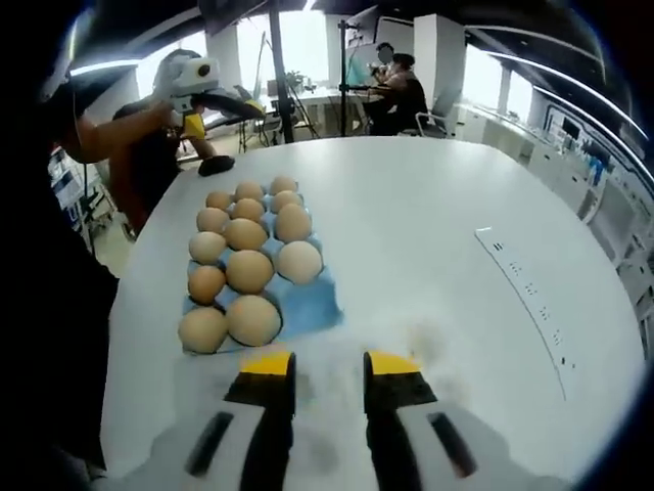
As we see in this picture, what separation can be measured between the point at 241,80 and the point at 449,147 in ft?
13.034

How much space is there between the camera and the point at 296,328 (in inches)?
6.16

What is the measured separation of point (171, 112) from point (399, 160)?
18.15 inches

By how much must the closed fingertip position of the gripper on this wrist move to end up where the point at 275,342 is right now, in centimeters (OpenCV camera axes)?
(-5.2, 1.1, 1.8)

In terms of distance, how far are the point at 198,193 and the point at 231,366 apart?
0.382 metres

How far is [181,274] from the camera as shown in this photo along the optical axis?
0.764 ft

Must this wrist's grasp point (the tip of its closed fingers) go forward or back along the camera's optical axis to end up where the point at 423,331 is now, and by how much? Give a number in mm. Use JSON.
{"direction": "forward", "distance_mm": 21}

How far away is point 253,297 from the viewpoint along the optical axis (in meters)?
0.157

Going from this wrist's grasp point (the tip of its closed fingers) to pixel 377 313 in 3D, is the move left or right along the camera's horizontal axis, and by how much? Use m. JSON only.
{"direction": "right", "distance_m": 0.026}

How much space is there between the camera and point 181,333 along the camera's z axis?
0.133 metres

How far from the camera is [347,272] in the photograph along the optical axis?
23.3 centimetres

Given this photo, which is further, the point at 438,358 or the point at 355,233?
the point at 355,233

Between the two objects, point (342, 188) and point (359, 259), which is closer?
point (359, 259)

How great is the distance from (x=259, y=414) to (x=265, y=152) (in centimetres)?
56.7

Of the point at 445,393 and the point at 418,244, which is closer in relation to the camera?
the point at 445,393

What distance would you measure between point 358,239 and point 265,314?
6.15 inches

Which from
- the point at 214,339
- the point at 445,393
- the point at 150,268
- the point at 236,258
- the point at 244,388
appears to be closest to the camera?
the point at 244,388

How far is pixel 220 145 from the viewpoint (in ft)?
9.921

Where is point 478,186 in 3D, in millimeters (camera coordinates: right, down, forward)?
(325, -143, 373)

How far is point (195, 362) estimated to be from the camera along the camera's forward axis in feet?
0.426

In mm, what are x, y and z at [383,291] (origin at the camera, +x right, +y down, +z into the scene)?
(55, 40, 214)

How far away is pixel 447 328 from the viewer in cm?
14.7

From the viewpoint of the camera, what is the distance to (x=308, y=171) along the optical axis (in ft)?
1.333

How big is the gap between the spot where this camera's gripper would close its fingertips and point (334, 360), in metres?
0.024

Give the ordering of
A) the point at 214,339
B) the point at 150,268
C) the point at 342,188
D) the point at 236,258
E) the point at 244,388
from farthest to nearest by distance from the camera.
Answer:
the point at 342,188, the point at 150,268, the point at 236,258, the point at 214,339, the point at 244,388

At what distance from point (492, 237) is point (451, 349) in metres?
0.226

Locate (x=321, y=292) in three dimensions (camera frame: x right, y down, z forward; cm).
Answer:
(-0.8, 3.5, 18.4)
